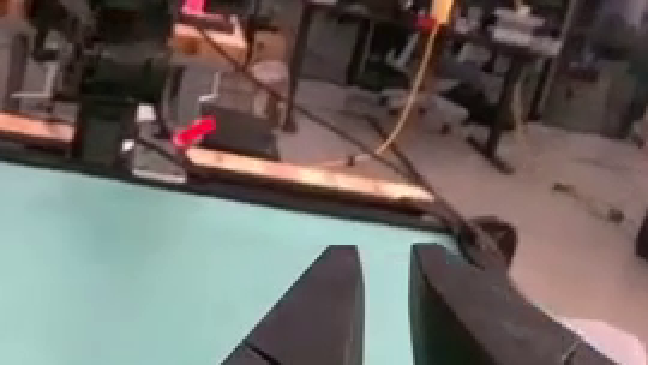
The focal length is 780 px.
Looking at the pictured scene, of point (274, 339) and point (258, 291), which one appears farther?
point (258, 291)

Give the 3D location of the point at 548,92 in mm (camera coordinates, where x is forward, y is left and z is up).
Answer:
(5152, -1485, 600)

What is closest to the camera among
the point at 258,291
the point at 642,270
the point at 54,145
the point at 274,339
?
the point at 274,339

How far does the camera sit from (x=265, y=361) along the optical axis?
7.2 centimetres

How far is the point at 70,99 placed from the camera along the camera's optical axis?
716 millimetres

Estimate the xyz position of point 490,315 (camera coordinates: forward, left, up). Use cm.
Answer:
(8.1, -1.7, -1.4)

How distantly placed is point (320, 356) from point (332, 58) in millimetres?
4766

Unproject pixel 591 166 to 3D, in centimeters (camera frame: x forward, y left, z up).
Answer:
(510.6, -175.0, 10.7)

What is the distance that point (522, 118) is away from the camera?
203.39 inches

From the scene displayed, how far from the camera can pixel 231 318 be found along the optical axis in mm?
572

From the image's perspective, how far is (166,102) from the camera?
76.3cm

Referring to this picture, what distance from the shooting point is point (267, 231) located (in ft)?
2.441

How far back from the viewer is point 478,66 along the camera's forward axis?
193.74 inches

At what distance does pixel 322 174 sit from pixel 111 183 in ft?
0.862

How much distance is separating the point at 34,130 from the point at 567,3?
15.445 ft

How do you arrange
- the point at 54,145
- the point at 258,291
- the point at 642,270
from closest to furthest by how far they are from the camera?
the point at 258,291, the point at 54,145, the point at 642,270

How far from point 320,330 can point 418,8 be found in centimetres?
460.5

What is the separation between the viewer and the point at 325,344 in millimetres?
75

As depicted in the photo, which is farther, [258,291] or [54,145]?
[54,145]

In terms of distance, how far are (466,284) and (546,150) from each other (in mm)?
5362

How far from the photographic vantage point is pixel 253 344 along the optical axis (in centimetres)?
7.6

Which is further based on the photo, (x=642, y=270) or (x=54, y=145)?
(x=642, y=270)

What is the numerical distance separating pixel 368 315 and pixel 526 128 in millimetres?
4824
